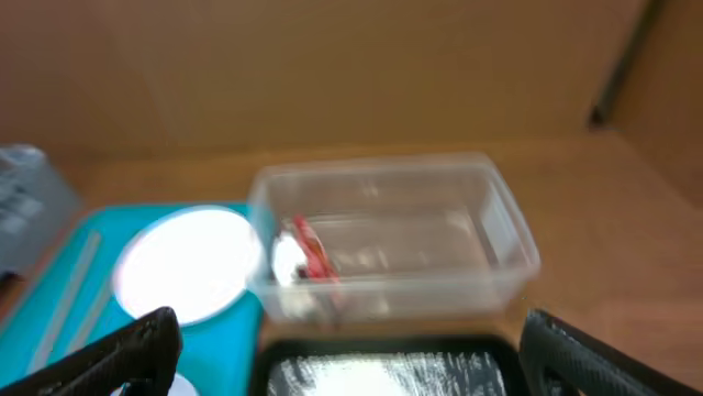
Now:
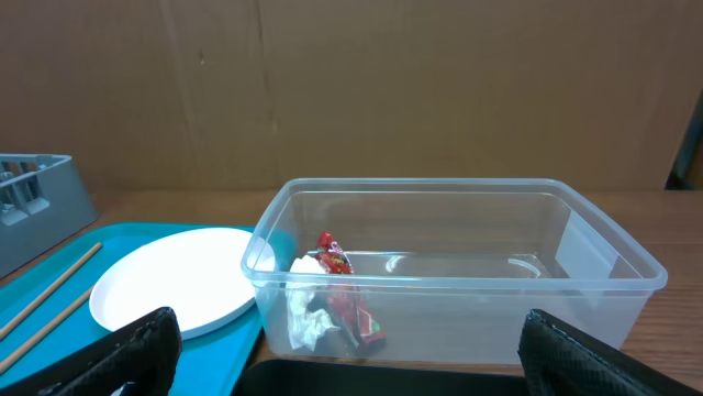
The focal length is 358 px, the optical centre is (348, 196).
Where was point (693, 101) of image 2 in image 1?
[614, 55]
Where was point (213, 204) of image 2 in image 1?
[189, 173]
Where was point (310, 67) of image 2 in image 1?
[263, 40]
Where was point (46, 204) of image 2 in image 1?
[38, 205]
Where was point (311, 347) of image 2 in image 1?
[301, 317]
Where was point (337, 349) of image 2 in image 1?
[319, 315]
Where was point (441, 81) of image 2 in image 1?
[392, 47]
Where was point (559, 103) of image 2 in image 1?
[501, 62]
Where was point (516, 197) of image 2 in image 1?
[454, 174]
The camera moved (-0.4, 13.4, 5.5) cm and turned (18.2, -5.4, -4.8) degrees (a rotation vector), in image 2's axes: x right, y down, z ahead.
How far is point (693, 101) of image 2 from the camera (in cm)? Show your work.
Same point in image 1: (614, 55)
Lens distortion: small
Without the rotation = (614, 55) rotated by (-18.2, 5.4, 4.8) degrees = (658, 193)
Shift in y = 193 - 101 = 92 px
Pixels from centre = 193 - 196 = -3 px
Depth = (focal length × move down - pixels from centre × move ahead) / shift = (358 × 13.4 - (-3) × 5.5) / 92 = (4797.2 - (-16.5)) / 92 = 4813.7 / 92 = 52.3 cm
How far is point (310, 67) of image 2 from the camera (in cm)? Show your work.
Same point in image 1: (263, 40)
Lens distortion: small
Without the rotation = (263, 40) rotated by (-18.2, 5.4, 4.8) degrees = (311, 159)
Shift in y = 159 - 67 = 92 px
Pixels from centre = 159 - 196 = -37 px
Depth = (focal length × move down - pixels from centre × move ahead) / shift = (358 × 13.4 - (-37) × 5.5) / 92 = (4797.2 - (-203.5)) / 92 = 5000.7 / 92 = 54.4 cm
